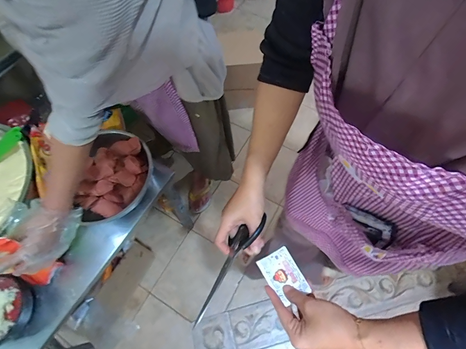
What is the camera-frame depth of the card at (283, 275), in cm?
42.9
